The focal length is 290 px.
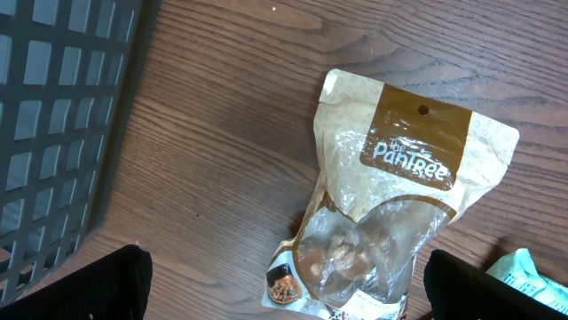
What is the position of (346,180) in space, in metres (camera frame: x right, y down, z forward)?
(0.049, 0.016, 0.233)

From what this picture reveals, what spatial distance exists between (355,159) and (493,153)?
0.335 feet

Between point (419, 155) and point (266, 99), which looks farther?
point (266, 99)

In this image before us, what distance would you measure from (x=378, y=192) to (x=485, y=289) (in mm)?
163

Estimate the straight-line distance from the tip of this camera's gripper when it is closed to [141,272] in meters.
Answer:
0.048

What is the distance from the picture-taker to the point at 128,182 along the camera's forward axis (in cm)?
31.6

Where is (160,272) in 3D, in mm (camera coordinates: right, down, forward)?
(-145, 129, 332)

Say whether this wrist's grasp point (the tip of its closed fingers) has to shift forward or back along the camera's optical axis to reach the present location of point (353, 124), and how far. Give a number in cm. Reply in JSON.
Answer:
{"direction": "forward", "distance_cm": 12.4}

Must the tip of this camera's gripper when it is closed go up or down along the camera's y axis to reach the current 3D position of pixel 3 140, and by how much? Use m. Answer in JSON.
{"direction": "up", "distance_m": 0.045}

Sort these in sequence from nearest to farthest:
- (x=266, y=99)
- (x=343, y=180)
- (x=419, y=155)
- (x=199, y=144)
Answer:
(x=419, y=155)
(x=343, y=180)
(x=266, y=99)
(x=199, y=144)

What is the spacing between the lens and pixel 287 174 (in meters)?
0.277

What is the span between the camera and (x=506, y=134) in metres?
0.217

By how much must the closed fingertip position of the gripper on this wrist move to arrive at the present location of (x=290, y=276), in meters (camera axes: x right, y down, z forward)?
(0.006, 0.070, 0.165)

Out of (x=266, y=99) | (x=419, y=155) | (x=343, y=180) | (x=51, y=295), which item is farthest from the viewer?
(x=266, y=99)

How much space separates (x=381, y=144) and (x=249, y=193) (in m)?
0.137

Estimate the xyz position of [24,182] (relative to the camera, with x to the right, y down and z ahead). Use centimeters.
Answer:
(-17.4, 1.4, 19.0)

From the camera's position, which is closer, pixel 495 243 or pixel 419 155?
pixel 419 155

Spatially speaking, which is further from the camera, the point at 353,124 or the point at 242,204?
the point at 242,204

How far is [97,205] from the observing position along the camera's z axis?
310 millimetres

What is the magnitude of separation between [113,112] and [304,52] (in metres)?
0.178

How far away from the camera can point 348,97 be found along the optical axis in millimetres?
221

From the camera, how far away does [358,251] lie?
23.7 cm

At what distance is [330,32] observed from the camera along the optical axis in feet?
0.802

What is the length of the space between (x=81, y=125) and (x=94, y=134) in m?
0.022

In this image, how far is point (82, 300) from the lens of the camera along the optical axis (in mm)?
68

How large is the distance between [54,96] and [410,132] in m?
0.244

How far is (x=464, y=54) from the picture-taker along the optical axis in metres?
0.228
